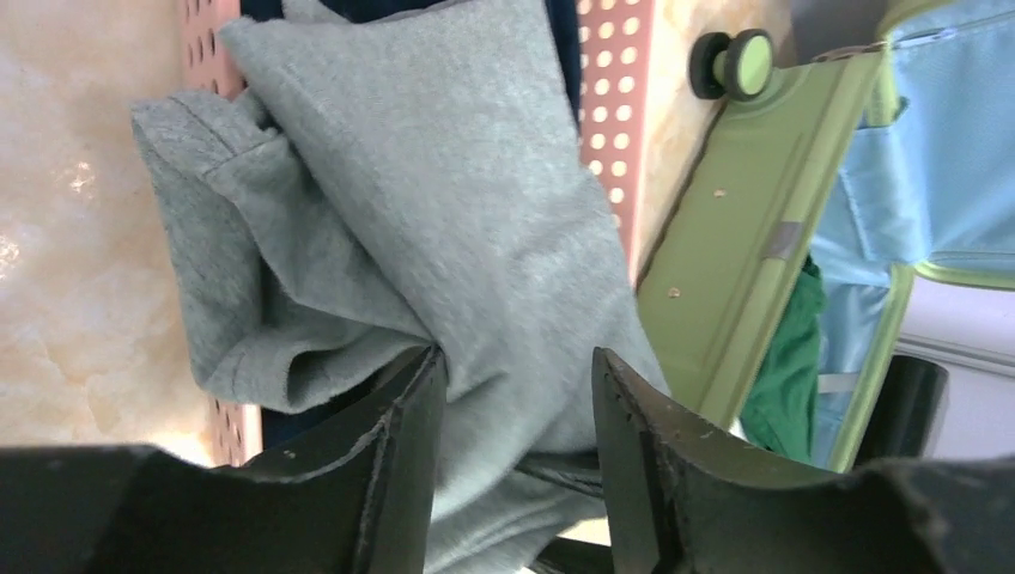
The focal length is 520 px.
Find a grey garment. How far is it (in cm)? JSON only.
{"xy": [389, 233], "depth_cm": 16.8}
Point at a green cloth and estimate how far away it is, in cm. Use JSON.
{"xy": [777, 415], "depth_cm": 43.0}
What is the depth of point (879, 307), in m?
0.672
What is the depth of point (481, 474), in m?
0.188
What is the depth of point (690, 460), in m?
0.066
